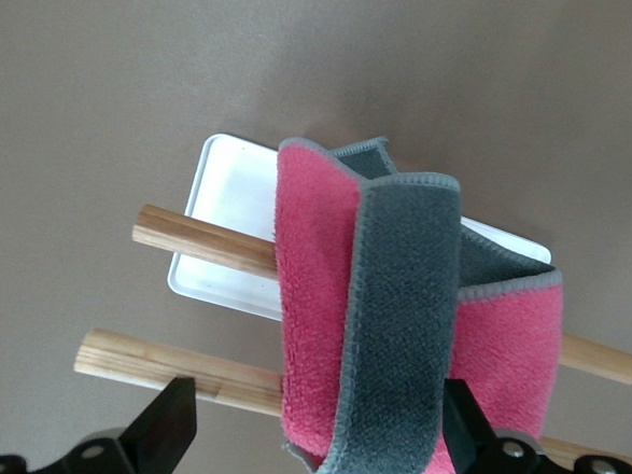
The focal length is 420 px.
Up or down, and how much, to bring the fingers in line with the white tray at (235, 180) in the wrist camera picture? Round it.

8cm up.

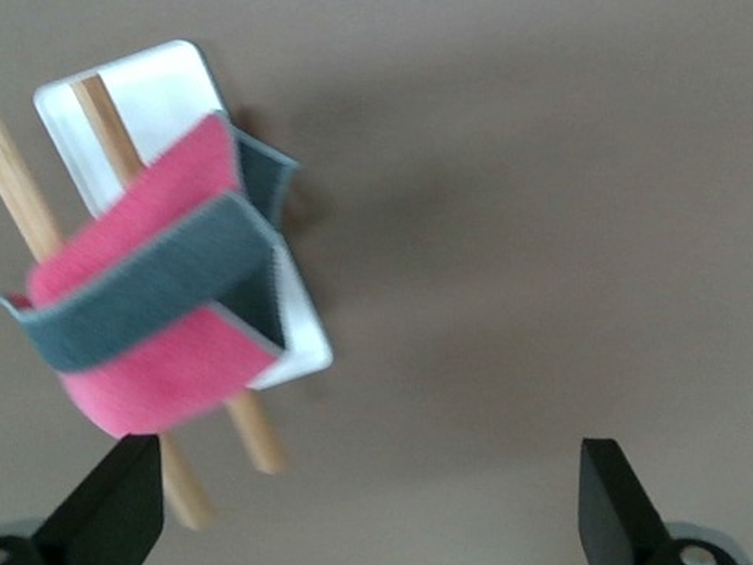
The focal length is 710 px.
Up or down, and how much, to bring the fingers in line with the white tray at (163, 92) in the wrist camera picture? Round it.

9cm up.

